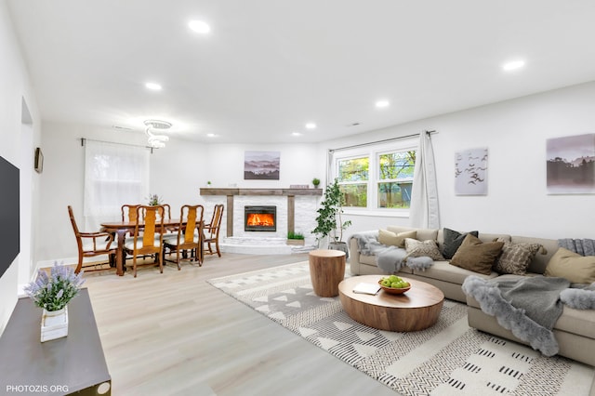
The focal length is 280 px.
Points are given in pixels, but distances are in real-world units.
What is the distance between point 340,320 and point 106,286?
307 cm

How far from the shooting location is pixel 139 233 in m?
5.28

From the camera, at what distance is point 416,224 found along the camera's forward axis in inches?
184

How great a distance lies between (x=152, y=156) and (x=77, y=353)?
5.39 m

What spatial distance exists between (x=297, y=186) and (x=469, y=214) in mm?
3570

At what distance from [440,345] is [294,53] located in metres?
2.81

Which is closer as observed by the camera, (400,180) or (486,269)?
(486,269)

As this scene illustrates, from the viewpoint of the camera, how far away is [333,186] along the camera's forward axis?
595 cm

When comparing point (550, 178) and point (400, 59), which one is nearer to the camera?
point (400, 59)

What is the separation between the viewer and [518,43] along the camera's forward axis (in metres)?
2.41

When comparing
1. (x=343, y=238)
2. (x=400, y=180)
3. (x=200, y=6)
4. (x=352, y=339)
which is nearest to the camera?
(x=200, y=6)

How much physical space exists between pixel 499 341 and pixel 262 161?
552 cm

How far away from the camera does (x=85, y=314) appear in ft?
5.75

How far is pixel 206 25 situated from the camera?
2191 millimetres

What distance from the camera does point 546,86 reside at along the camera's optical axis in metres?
3.33

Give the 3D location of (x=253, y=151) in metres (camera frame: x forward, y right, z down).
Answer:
(6.79, -1.06, -1.13)

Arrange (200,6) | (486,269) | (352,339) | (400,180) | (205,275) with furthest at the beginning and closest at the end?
(400,180)
(205,275)
(486,269)
(352,339)
(200,6)

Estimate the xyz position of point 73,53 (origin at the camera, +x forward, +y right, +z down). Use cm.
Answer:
(266, -211, -136)

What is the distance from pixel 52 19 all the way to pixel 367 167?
496 cm

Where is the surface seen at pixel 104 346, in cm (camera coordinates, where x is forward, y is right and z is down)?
(222, -152, 116)

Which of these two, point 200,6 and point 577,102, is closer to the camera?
point 200,6

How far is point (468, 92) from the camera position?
3539 mm

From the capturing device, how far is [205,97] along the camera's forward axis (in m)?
3.76
